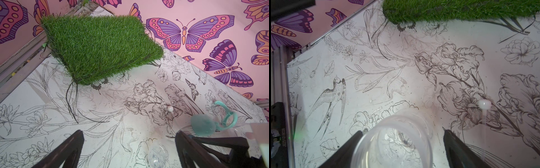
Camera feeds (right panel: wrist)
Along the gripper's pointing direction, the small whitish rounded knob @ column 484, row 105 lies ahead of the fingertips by 6.8 centimeters.
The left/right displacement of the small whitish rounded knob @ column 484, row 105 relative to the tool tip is 13.9 centimeters right.
